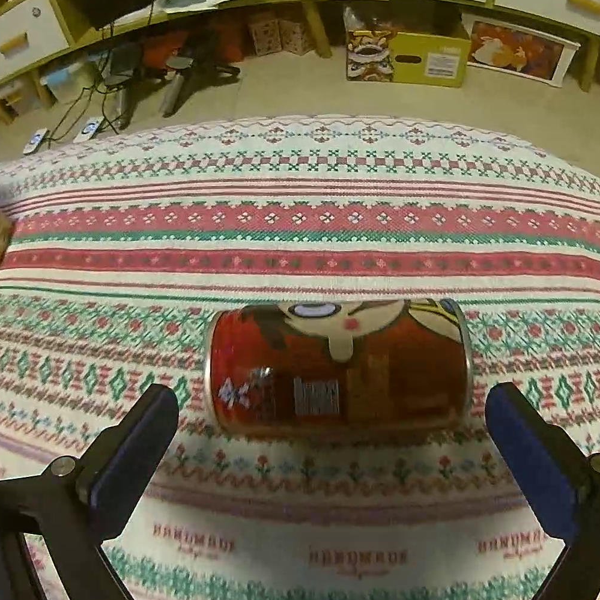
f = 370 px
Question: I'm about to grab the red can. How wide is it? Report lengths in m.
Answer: 0.042 m, roughly.

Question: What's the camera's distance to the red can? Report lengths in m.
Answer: Somewhere near 0.102 m.

